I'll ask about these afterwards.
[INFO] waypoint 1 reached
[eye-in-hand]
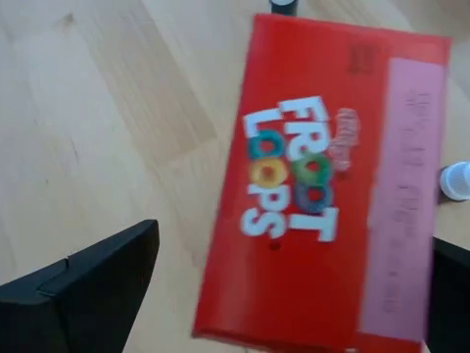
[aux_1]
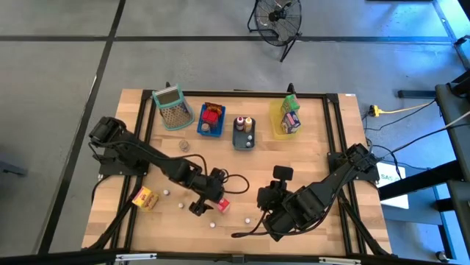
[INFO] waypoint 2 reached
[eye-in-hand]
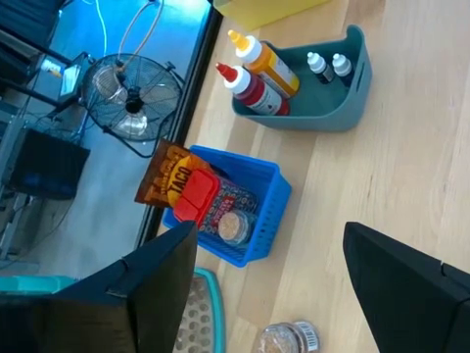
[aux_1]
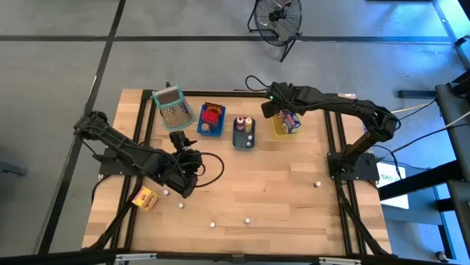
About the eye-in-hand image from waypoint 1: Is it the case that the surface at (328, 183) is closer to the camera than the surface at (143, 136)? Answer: yes
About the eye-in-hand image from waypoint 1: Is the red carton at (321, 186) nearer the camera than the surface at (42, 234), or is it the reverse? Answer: The red carton at (321, 186) is the nearer one.
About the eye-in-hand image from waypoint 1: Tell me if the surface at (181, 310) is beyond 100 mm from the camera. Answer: yes
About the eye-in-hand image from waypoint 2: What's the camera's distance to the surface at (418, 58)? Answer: 325 mm or so.
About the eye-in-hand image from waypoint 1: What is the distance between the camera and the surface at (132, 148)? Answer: It's about 197 mm away.
